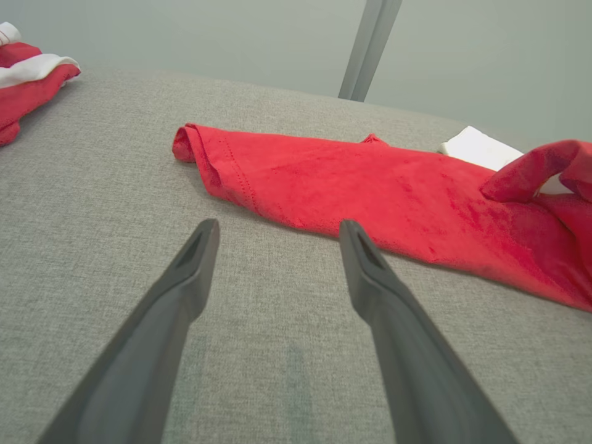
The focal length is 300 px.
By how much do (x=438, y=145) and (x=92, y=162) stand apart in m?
0.321

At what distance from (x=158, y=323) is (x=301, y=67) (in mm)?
682

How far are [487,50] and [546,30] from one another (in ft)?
0.391

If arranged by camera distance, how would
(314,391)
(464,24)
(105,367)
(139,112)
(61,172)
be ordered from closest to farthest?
1. (105,367)
2. (314,391)
3. (61,172)
4. (139,112)
5. (464,24)

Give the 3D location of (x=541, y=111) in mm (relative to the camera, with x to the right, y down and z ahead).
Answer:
(593, -267, 750)

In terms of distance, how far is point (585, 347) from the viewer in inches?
7.49

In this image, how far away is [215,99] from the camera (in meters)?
0.306

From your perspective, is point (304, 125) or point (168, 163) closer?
point (168, 163)

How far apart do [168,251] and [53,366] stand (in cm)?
7.3

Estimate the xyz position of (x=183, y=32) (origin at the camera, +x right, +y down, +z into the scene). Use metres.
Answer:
(-0.224, -0.381, 0.569)

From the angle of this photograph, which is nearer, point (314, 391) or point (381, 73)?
point (314, 391)

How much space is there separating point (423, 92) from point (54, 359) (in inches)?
30.72

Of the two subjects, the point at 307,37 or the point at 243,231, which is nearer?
the point at 243,231

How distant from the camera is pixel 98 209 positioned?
175mm

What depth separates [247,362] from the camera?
0.141 meters

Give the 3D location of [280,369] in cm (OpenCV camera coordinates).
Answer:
(-0.7, 6.9, 14.3)

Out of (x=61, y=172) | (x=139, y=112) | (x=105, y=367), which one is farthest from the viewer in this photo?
(x=139, y=112)

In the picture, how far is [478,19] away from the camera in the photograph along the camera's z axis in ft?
1.962

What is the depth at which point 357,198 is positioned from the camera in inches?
8.59

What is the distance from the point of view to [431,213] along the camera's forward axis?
224 mm

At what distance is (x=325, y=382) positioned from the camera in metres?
0.144

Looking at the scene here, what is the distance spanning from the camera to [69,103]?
9.69 inches

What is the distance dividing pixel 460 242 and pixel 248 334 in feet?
0.509
